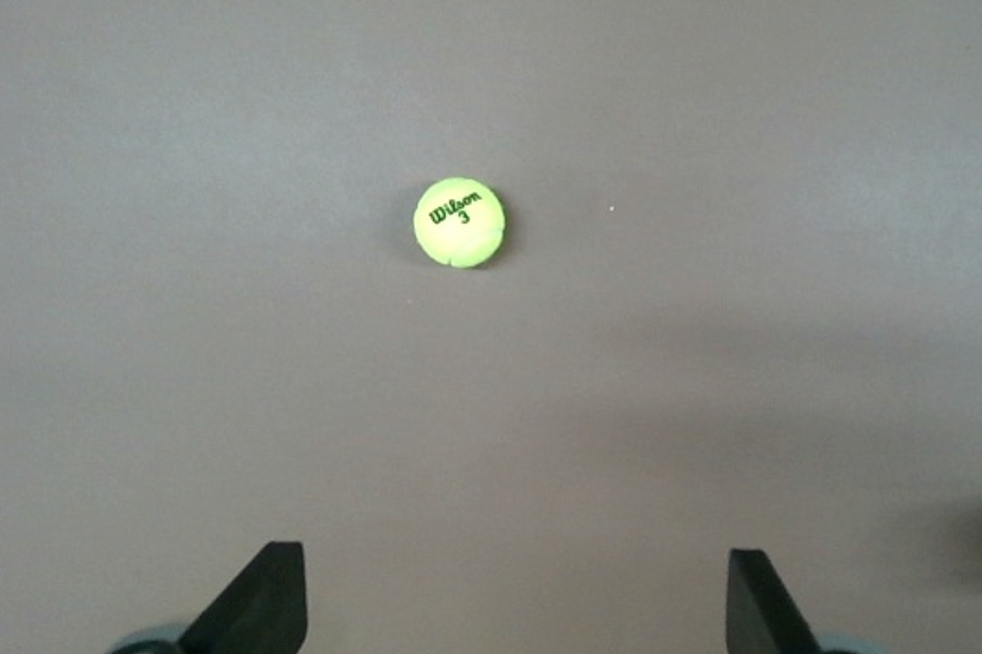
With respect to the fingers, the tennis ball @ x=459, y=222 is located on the left.
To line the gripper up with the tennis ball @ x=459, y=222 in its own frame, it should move 6.6 cm left and 10.0 cm up.
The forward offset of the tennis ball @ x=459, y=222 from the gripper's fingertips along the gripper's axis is 37.3 cm.
